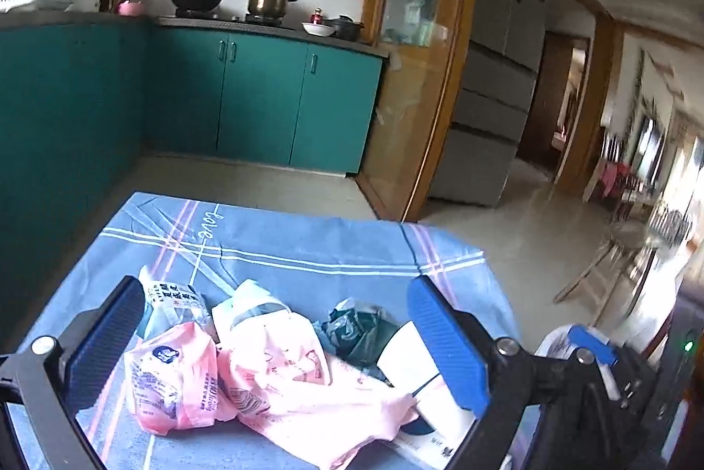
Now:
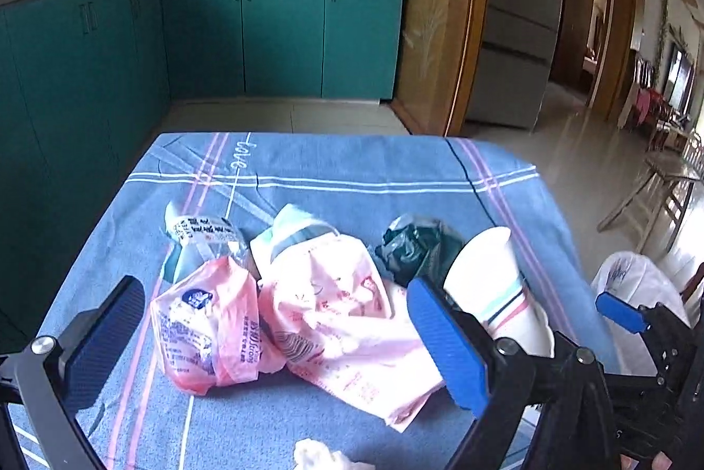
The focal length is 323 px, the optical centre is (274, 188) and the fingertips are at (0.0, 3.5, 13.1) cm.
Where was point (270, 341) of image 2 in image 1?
[225, 395]
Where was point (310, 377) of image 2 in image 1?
[257, 428]
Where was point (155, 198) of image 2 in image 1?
[127, 254]
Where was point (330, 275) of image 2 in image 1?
[279, 347]
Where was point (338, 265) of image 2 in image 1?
[287, 339]
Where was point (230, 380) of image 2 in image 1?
[189, 423]
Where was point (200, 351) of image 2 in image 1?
[164, 398]
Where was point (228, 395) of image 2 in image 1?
[184, 438]
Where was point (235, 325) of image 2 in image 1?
[198, 379]
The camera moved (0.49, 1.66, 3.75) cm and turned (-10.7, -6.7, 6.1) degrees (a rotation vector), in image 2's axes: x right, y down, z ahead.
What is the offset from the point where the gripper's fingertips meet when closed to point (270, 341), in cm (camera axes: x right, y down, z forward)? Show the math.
In image 1: (225, 395)
Lens distortion: too large to triangulate
Estimated depth ≈ 16.6 cm
Right of the camera ≈ -0.2 cm
Down from the camera ≈ 8.6 cm
Offset = (right, down, depth) − fingertips = (-0.2, 8.6, 16.6) − (0.0, 3.5, 13.1) = (-0.2, 5.1, 3.5) cm
Is that point where the fingertips would close? no
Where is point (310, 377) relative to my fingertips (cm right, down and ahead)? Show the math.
In image 1: (257, 428)
Lens distortion: too large to triangulate
Estimated depth ≈ 17.1 cm
Right of the camera ≈ 2.2 cm
Down from the camera ≈ 11.5 cm
Offset = (right, down, depth) − fingertips = (2.2, 11.5, 17.1) − (0.0, 3.5, 13.1) = (2.2, 8.0, 4.0) cm
Is that point where the fingertips would close? no
